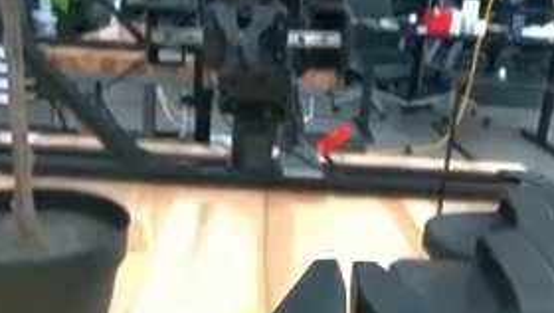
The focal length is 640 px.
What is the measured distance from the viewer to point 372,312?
0.288 ft

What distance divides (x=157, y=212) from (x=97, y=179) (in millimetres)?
123

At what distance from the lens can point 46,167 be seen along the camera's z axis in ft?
2.49

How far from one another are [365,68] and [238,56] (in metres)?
4.62

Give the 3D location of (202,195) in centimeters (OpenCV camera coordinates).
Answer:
(-8.3, 4.4, 73.5)

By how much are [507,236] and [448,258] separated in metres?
0.06

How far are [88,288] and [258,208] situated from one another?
35.2 cm

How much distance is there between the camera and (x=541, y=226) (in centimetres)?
42.1

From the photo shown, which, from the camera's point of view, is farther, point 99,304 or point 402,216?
point 402,216

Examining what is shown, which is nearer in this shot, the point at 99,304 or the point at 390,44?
the point at 99,304

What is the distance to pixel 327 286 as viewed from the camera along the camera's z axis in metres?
0.09

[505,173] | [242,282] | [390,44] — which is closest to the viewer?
[242,282]

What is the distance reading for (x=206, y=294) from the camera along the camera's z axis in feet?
1.68

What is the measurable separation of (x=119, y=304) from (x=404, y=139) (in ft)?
13.83

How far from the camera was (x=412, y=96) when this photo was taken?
205.25 inches

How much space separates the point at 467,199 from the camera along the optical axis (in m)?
0.78

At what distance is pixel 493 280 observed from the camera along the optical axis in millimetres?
403

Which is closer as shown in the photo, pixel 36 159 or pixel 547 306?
pixel 547 306

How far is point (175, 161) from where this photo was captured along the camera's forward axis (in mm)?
782

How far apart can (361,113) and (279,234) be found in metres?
4.42

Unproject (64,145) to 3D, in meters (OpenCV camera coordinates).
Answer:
(-0.269, -0.013, 0.829)

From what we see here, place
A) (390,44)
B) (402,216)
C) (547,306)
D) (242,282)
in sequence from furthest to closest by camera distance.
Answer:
(390,44) > (402,216) > (242,282) > (547,306)

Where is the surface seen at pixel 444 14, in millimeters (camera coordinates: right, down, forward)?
(1140, -959, 4379)
